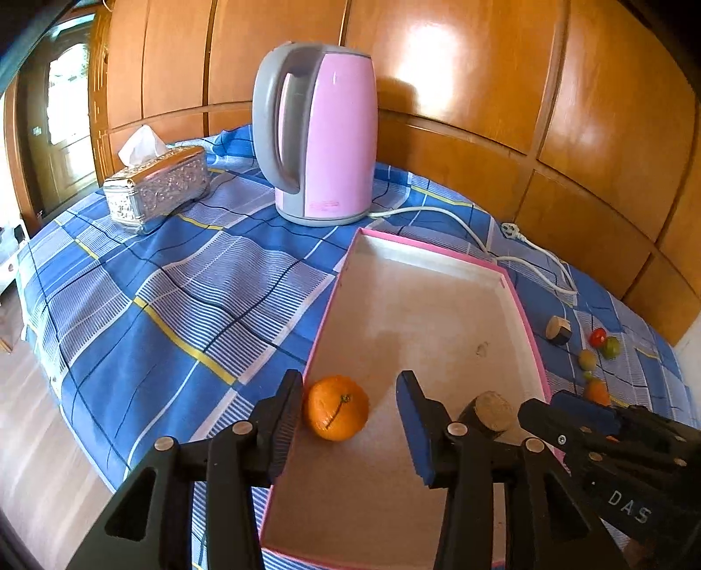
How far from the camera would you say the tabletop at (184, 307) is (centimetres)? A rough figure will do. ~22 cm
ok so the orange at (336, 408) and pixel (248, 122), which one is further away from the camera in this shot pixel (248, 122)
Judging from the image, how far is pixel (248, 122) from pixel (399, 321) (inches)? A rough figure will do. ~24 in
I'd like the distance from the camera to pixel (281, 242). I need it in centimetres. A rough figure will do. ~31 cm
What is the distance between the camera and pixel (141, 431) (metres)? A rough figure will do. ~0.13 m
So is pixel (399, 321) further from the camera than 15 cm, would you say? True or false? true
